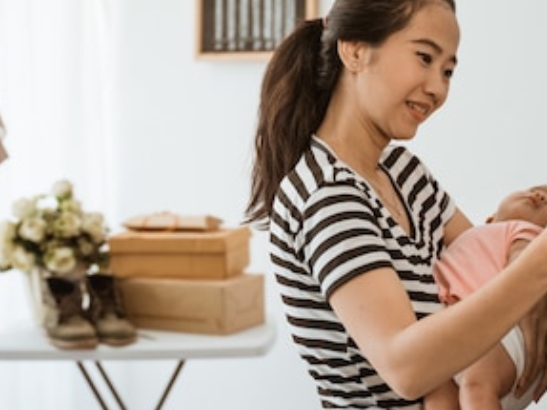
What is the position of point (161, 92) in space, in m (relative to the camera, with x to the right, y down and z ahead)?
(-0.38, -0.38, 3.97)

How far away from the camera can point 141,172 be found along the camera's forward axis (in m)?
4.02

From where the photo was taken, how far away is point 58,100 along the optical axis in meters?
3.85

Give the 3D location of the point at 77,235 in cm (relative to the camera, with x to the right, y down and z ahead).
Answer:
(-51, 8, 302)

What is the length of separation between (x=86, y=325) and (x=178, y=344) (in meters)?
0.24

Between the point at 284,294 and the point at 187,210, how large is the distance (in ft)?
7.84

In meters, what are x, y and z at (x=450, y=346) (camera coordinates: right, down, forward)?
(0.21, 0.16, 1.36)

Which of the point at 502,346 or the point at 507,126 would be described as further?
the point at 507,126

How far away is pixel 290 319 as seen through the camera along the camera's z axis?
161cm

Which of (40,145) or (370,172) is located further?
(40,145)

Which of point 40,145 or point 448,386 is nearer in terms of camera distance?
point 448,386

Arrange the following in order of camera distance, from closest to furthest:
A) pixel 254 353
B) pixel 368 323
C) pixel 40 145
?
pixel 368 323 → pixel 254 353 → pixel 40 145

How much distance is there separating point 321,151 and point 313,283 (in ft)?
0.59

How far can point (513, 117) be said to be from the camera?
11.1 feet

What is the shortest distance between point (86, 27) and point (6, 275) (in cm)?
88

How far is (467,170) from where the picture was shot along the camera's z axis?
3.46m

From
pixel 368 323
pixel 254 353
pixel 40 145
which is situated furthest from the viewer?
pixel 40 145

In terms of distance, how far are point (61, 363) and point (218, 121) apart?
972 mm

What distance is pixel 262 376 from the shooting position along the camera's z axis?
3.89 metres

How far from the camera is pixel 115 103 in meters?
4.06

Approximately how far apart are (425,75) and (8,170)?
2.34 m

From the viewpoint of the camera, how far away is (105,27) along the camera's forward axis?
4.02 meters

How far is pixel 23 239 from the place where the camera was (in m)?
3.02
